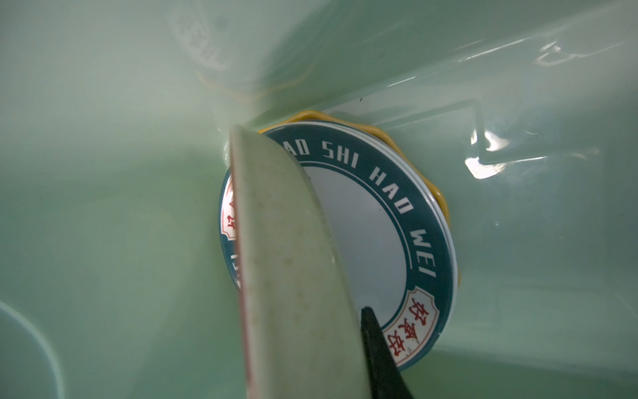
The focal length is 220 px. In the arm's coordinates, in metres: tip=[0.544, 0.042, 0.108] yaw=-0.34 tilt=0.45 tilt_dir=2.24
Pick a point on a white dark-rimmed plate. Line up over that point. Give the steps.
White dark-rimmed plate: pixel (363, 225)
Spot straight below the gripper: (364, 261)
Gap right in the picture ≈ -0.001 m
Gap up in the picture ≈ 0.024 m
Picture right, in the arm's axes = (cos(yaw), sin(yaw)) = (cos(-0.34), sin(-0.34)) = (0.943, -0.333)
Picture up, in the arm's axes = (-sin(yaw), cos(yaw)) = (0.333, 0.943)
Move = gap right · picture right + gap up · picture up = -0.001 · (0.943, -0.333) + 0.024 · (0.333, 0.943) = (0.007, 0.023) m
New position = tip + move = (0.544, 0.042) + (0.007, 0.023) = (0.551, 0.065) m
Length of the move = √(0.007² + 0.023²) = 0.024 m
Lined up already (within 0.02 m)? 0.024 ≥ 0.02, so no
